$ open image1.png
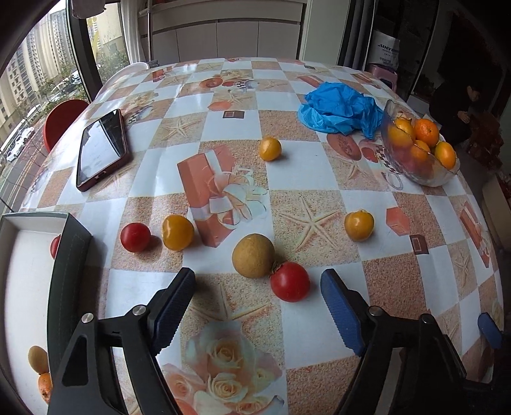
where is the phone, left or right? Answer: Left.
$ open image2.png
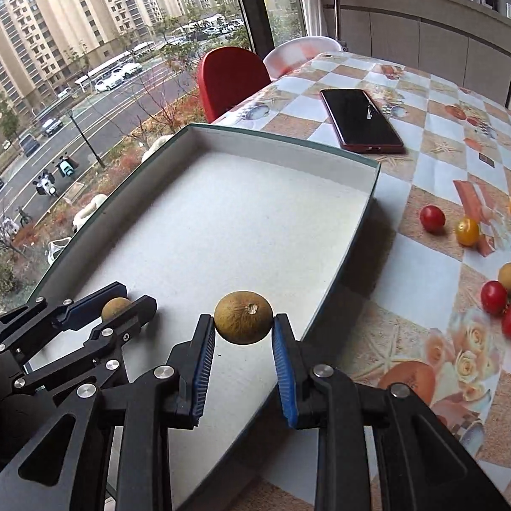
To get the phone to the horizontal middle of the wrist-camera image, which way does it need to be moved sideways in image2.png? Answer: Left.
